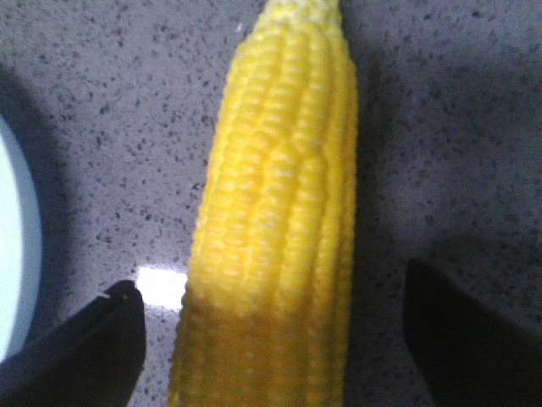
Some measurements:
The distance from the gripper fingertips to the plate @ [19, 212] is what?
approximately 10 centimetres

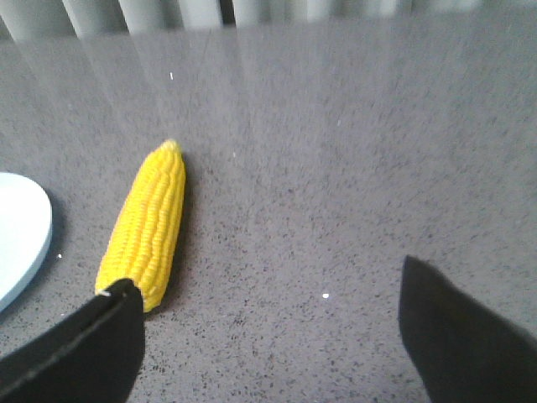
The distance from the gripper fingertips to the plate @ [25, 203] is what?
approximately 36 centimetres

